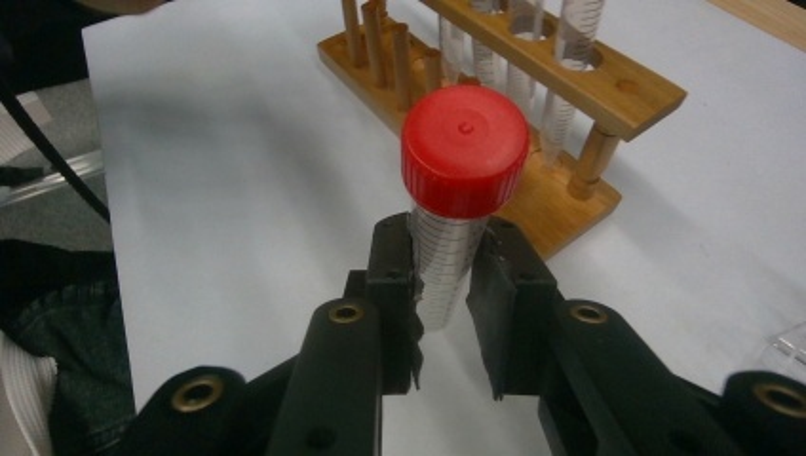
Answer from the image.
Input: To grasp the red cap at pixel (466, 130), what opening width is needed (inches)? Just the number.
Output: 0.7
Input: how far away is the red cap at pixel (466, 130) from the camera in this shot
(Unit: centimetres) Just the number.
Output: 5.7
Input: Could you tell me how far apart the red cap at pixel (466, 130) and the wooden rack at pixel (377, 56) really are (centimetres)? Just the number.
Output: 23.6
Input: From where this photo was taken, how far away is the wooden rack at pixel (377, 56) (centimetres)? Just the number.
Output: 27.0
